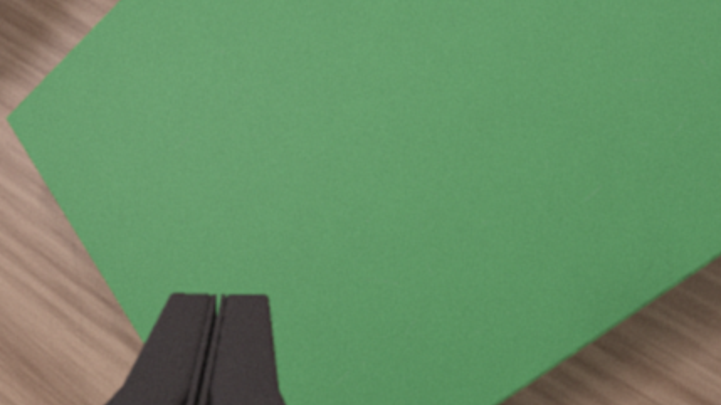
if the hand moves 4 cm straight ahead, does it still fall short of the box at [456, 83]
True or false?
True.

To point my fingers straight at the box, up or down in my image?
Up.

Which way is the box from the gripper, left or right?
Right.

